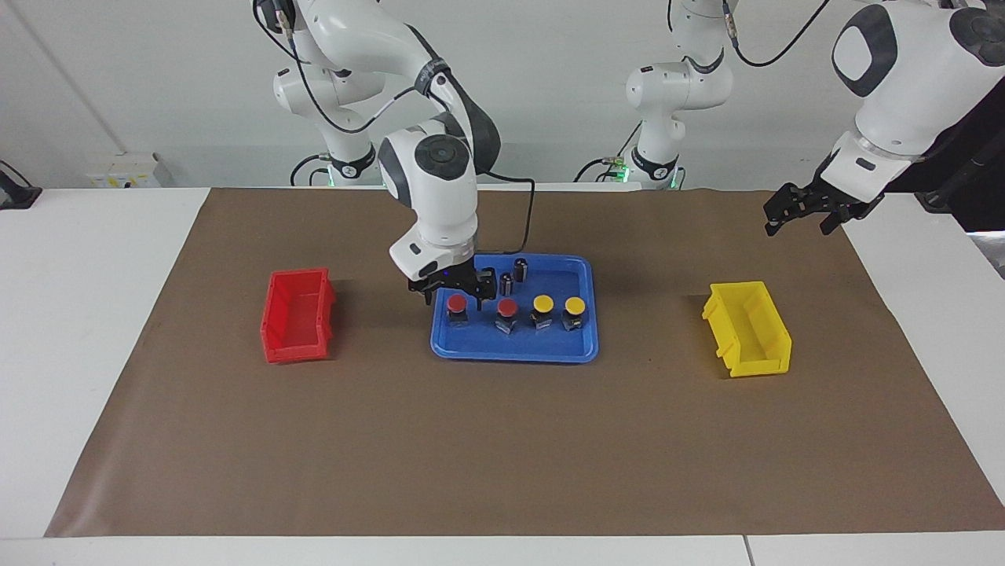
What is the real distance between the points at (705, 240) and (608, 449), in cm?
56.9
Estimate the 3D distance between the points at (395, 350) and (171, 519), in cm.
44.7
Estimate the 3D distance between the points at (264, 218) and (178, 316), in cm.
29.5
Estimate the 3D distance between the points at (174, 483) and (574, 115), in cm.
161.5
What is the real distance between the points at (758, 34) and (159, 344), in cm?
188.7
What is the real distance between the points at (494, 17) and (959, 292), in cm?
142.1
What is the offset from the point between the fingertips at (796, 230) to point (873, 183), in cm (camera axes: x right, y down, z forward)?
-3.3, -3.4, -20.4
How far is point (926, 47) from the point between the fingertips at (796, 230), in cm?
31.8
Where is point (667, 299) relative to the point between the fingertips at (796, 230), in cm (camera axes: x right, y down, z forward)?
-11.2, 12.1, 27.6
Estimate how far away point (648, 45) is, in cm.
159.6
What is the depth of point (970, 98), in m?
0.50
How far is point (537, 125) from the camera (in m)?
1.84
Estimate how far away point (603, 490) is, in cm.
82.5
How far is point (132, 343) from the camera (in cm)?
96.7
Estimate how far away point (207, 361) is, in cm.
95.0
